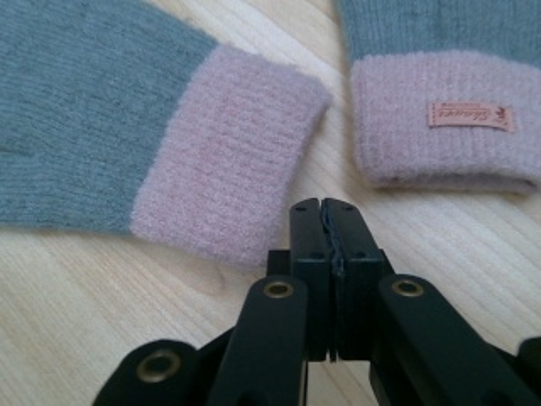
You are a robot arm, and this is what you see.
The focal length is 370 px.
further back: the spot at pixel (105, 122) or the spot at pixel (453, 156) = spot at pixel (105, 122)
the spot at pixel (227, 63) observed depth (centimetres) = 15.7
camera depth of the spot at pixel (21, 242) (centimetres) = 14.3
